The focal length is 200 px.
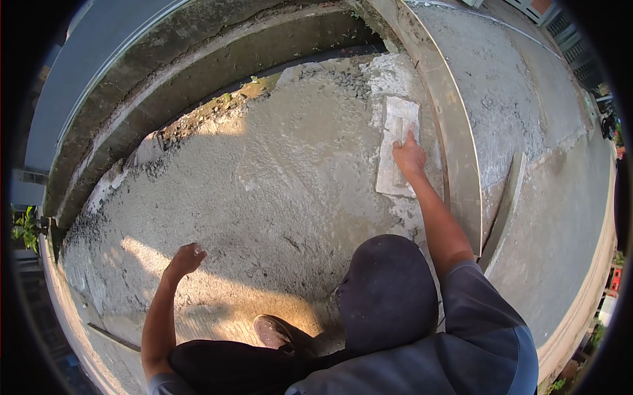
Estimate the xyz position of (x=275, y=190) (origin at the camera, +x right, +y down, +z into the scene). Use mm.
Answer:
(-142, -46, 612)

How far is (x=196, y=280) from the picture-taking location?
60.5 cm

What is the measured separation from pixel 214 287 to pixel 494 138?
119.5 centimetres

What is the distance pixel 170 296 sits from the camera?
316 mm

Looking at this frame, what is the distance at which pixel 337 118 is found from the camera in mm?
614

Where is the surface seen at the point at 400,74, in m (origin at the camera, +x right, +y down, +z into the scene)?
(0.291, -0.485, 0.597)

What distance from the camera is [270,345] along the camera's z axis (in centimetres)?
53.7

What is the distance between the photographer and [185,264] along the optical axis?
412 mm

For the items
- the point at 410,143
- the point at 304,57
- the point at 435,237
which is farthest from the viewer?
the point at 304,57

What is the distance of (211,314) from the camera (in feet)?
1.95

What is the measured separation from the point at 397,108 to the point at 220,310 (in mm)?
935

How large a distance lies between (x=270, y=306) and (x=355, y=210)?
0.42 metres

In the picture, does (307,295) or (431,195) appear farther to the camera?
(307,295)

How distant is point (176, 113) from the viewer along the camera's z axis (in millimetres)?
1064

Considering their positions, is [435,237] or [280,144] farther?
[280,144]

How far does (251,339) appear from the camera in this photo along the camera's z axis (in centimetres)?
58.9

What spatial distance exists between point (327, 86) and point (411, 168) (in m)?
0.41

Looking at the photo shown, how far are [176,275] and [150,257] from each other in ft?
1.53

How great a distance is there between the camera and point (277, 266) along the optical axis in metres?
0.60

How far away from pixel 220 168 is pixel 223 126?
16.3 centimetres

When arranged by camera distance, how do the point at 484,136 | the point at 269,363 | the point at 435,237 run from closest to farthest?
the point at 269,363 < the point at 435,237 < the point at 484,136

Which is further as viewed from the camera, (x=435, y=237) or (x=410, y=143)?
(x=410, y=143)

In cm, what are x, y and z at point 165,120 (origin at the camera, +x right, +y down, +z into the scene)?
(-115.2, -62.7, 106.5)
